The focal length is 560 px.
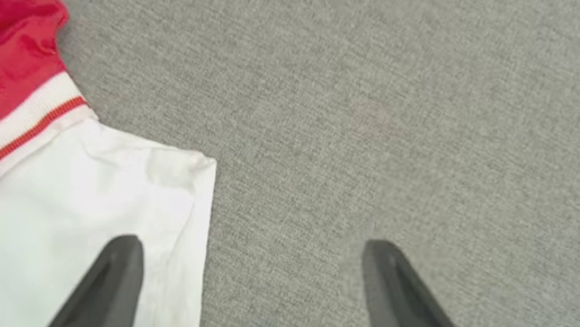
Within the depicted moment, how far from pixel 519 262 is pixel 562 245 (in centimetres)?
2.0

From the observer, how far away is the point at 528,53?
25.4cm

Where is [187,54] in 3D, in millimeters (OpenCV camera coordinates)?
(-40, -42, 215)

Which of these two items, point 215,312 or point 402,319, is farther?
point 215,312

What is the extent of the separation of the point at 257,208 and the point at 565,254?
121mm

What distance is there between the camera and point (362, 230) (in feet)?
0.677

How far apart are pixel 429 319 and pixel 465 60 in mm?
176

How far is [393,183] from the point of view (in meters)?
0.216

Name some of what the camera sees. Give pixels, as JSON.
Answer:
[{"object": "white sleeve", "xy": [53, 284]}]

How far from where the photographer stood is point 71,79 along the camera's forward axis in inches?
7.54

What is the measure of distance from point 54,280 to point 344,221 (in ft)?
0.341

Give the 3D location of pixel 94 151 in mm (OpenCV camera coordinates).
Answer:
(-68, -4, 188)

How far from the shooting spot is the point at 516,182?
9.00 inches

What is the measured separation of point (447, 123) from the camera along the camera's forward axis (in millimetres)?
231

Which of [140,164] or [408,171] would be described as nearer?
[140,164]

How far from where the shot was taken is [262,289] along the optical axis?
192 millimetres

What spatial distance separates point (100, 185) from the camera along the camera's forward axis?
18.5 cm

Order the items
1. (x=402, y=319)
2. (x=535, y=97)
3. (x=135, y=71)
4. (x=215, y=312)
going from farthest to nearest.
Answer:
1. (x=535, y=97)
2. (x=135, y=71)
3. (x=215, y=312)
4. (x=402, y=319)
